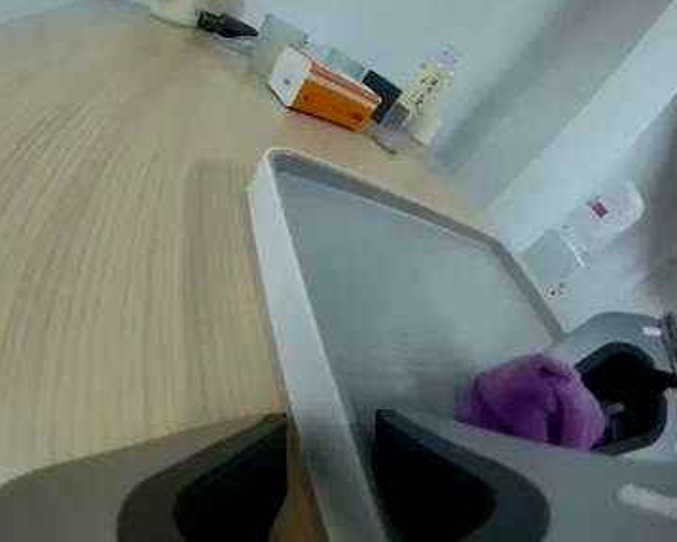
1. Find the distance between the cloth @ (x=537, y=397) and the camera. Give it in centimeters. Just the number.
9.4
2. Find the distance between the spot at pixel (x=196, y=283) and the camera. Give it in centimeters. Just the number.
12.4
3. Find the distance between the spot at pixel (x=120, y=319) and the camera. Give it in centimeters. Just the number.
9.4
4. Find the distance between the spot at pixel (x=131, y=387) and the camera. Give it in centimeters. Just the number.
8.2
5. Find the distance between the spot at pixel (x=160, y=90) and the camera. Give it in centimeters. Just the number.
22.6
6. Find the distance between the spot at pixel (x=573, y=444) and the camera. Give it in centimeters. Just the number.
8.6
